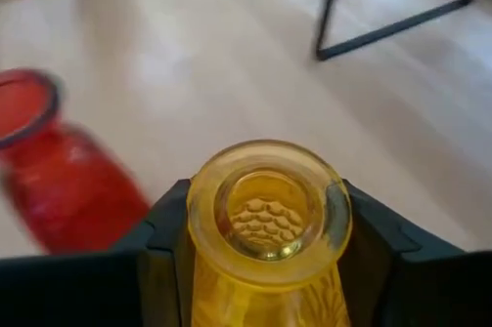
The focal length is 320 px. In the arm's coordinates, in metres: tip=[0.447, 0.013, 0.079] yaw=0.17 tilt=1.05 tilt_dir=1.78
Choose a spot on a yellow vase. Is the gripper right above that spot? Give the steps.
Yellow vase: pixel (268, 231)
Spot straight below the gripper: (262, 203)
Gap right in the picture ≈ 0.001 m
Gap up in the picture ≈ -0.015 m
Picture right, in the arm's axes = (cos(yaw), sin(yaw)) = (cos(0.17), sin(0.17)) = (0.986, 0.169)
Picture up, in the arm's axes = (-sin(yaw), cos(yaw)) = (-0.169, 0.986)
Move = gap right × picture right + gap up × picture up = 0.001 × (0.986, 0.169) + (-0.015) × (-0.169, 0.986) = (0.004, -0.015) m
Target = tip + move = (0.447, 0.013) + (0.004, -0.015) = (0.451, -0.002) m
Distance to move = √(0.004² + (-0.015)²) = 0.016 m
Lined up (within 0.02 m)? 0.016 < 0.02, so yes
